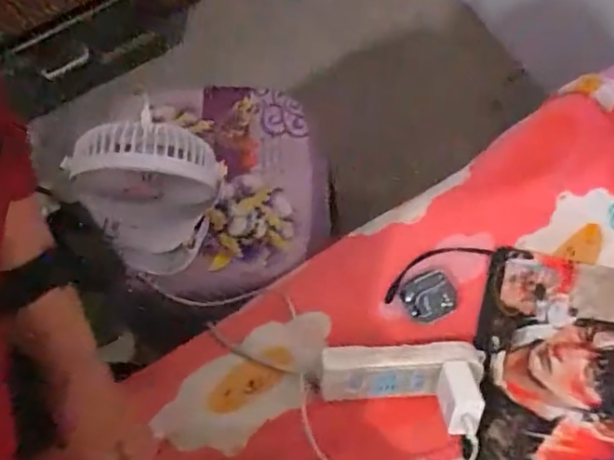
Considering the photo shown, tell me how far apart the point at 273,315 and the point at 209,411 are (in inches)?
4.76

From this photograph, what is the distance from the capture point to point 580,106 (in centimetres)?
69.1

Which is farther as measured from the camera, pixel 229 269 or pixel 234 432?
pixel 229 269

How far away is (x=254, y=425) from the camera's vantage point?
0.618 m

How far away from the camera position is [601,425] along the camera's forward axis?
0.620m

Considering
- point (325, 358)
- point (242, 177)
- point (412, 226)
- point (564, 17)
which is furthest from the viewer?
point (564, 17)

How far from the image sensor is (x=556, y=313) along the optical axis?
65.4 cm

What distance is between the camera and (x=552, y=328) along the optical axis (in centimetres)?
65.1

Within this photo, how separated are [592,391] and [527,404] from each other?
0.234 feet

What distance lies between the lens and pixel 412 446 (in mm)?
629

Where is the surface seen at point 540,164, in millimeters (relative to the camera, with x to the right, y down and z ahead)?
(268, -76, 670)

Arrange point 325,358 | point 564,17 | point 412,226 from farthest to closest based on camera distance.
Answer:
point 564,17 > point 412,226 > point 325,358

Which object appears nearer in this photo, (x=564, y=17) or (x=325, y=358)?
(x=325, y=358)

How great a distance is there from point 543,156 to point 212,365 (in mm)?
440

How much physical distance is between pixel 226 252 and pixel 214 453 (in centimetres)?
23.8

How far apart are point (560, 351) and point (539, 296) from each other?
0.207 ft

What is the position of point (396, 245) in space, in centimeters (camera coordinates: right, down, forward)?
(10.2, 1.8, 67.5)

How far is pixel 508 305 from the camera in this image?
25.70 inches

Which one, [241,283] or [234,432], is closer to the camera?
[234,432]

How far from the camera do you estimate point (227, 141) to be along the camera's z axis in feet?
2.589

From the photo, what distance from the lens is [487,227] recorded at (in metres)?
0.656

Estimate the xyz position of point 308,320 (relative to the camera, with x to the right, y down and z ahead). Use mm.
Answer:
(2, 97, 641)

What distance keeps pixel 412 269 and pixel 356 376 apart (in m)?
0.133
